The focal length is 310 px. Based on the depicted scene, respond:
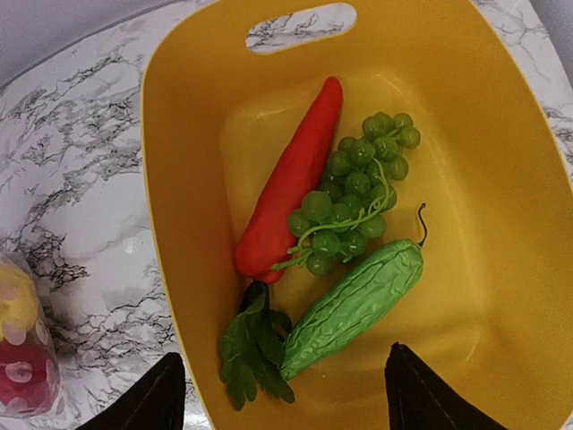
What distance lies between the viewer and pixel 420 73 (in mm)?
222

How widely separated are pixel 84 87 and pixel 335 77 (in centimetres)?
30.2

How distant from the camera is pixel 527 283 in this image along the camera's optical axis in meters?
0.157

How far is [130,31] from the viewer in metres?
0.314

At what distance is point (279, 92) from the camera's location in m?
0.255

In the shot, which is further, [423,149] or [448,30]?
[423,149]

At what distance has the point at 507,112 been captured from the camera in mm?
144

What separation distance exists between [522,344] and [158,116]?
28.5 cm

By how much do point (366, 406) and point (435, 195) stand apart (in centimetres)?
18.1

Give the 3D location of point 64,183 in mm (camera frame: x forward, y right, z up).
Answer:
(296, -247, 34)

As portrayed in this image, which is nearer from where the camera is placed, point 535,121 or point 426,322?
point 535,121

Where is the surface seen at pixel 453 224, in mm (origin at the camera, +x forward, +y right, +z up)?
(225, 142, -9)

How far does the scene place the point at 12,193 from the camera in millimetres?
315

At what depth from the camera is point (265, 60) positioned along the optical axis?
215 millimetres

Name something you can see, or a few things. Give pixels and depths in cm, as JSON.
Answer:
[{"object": "green cucumber", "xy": [358, 305], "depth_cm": 19.2}]

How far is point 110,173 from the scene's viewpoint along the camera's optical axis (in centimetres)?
28.6

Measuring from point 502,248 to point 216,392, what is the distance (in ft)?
0.692
